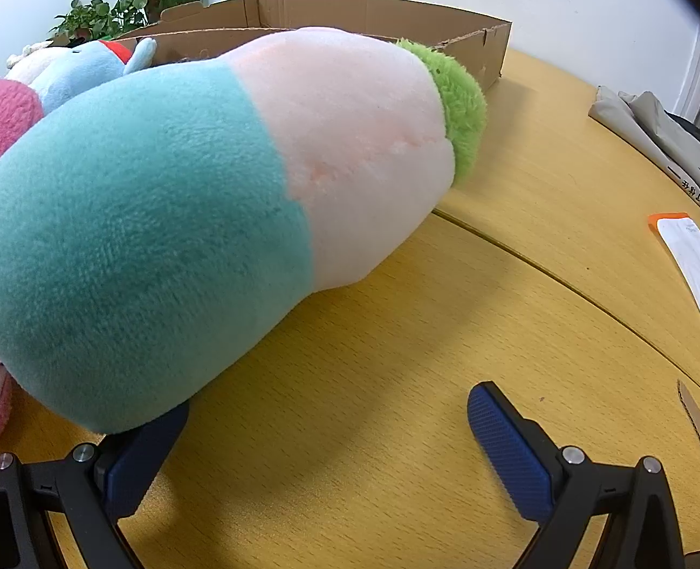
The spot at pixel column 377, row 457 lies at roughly 10.1 cm from the camera.
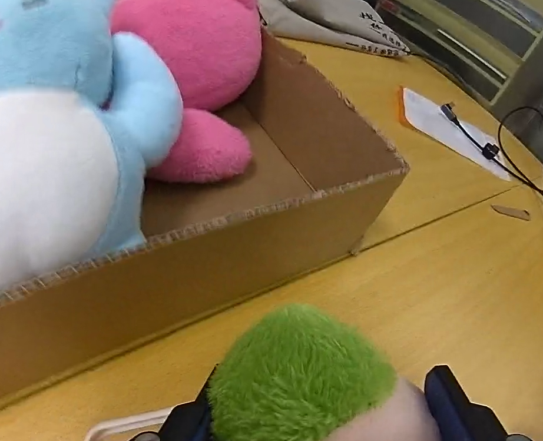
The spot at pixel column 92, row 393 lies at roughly 15.0 cm from the camera.
